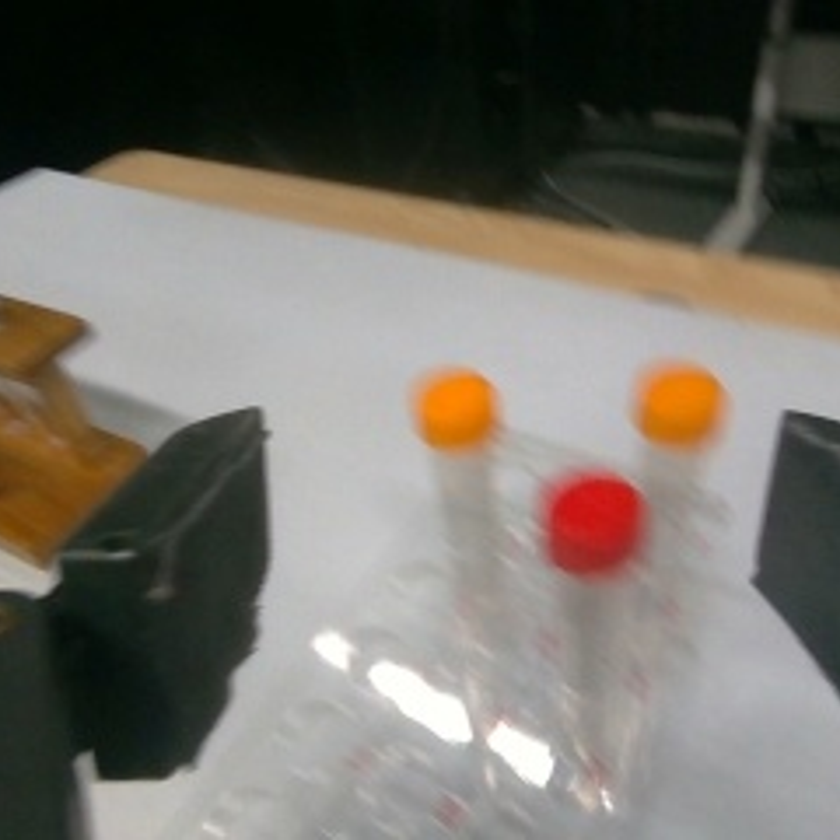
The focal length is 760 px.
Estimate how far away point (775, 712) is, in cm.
24.4
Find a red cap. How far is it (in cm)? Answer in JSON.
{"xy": [593, 502], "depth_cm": 15.2}
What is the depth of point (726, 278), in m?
0.470
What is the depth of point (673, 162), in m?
1.939
